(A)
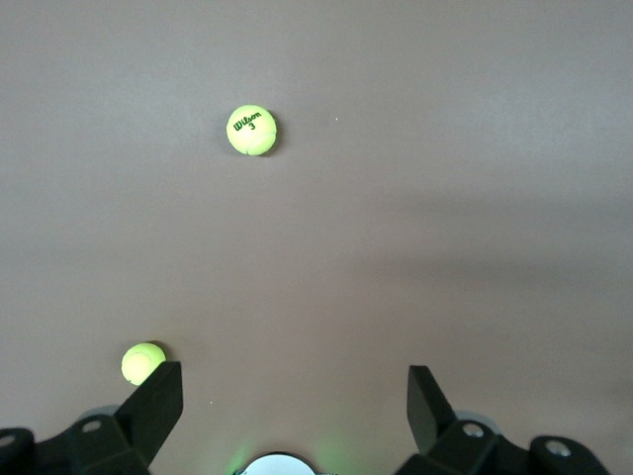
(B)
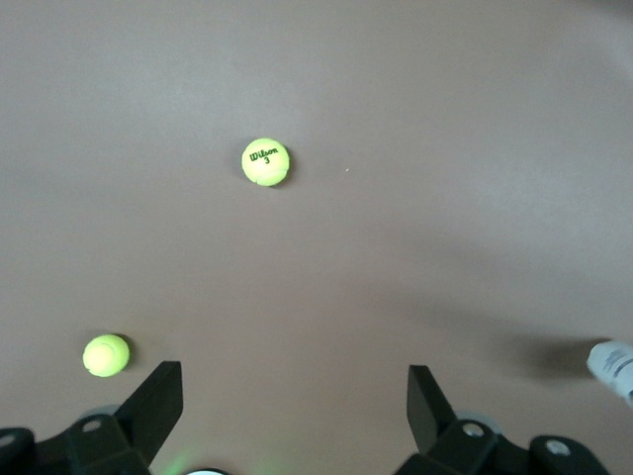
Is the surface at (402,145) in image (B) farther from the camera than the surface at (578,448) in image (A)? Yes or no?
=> Yes.
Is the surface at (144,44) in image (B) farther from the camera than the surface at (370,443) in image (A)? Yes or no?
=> No.
